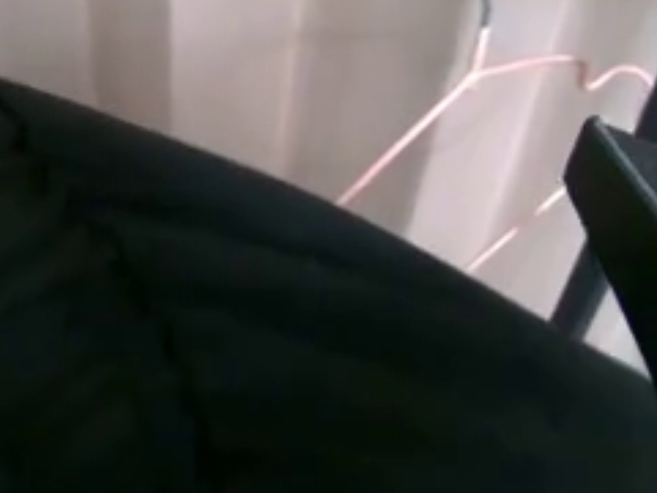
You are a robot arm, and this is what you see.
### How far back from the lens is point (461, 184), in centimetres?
It's about 76.8 centimetres away.

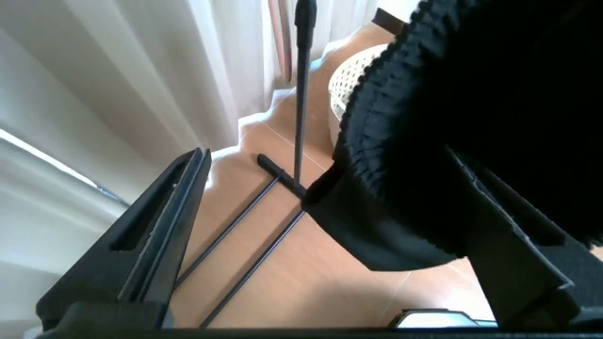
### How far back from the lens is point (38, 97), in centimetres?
It's about 50.4 centimetres away.

